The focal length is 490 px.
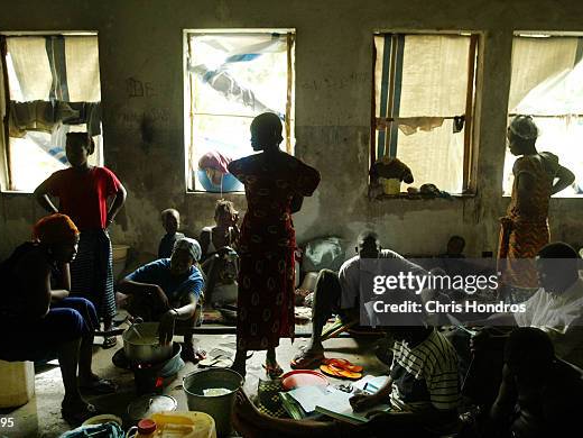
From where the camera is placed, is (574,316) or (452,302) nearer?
(574,316)

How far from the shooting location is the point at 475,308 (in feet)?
15.1

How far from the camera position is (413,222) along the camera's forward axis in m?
6.05

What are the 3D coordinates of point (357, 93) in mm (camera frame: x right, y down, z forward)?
(778, -1480, 5794)

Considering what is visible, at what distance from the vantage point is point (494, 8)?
5678 mm

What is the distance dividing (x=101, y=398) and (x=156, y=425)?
1.19 m

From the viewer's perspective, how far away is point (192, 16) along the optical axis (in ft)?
18.6

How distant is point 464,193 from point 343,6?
2.68m

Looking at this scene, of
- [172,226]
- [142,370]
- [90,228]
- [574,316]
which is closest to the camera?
[574,316]

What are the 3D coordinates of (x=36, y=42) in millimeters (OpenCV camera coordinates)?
(-3047, -2111, 5902)

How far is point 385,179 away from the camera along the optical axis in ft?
19.5

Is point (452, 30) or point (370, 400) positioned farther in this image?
point (452, 30)

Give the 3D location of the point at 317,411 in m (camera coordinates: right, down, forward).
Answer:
(0.15, 1.11, 2.83)

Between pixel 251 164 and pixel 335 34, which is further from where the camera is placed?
pixel 335 34

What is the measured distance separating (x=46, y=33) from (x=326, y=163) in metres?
3.64

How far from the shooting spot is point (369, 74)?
576cm

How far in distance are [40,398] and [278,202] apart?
2.10m

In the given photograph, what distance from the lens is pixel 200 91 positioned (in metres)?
5.99

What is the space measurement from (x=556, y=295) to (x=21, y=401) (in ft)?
11.4

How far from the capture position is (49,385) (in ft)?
11.6

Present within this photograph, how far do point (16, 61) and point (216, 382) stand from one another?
495cm

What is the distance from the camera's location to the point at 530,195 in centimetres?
380

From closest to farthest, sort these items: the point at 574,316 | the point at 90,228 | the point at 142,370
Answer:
the point at 574,316
the point at 142,370
the point at 90,228
